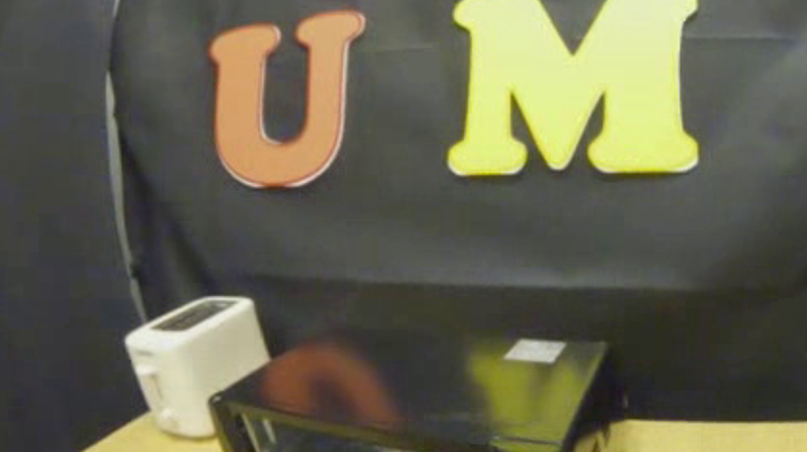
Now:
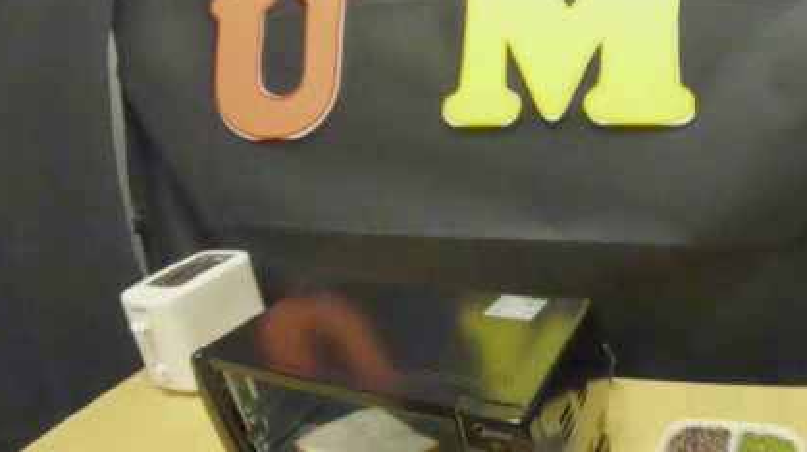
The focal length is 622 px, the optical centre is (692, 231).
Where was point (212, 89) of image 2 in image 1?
[213, 134]
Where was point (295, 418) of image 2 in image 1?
out of view
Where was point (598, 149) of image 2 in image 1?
[603, 196]
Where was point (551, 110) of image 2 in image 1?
[557, 158]
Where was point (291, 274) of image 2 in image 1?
[296, 324]
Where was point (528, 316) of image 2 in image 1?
[549, 359]
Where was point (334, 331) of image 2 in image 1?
[340, 378]
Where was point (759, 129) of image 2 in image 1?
[761, 173]
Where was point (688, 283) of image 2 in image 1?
[695, 324]
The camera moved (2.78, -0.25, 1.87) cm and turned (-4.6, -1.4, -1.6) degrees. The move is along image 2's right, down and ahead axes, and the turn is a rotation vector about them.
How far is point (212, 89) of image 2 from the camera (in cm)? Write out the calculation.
In image 1: (213, 134)
Lens distortion: too large to triangulate
Estimated depth ≈ 77.3 cm
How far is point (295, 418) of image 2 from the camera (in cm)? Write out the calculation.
In image 1: out of view, so can't triangulate
Estimated depth ≈ 52.8 cm
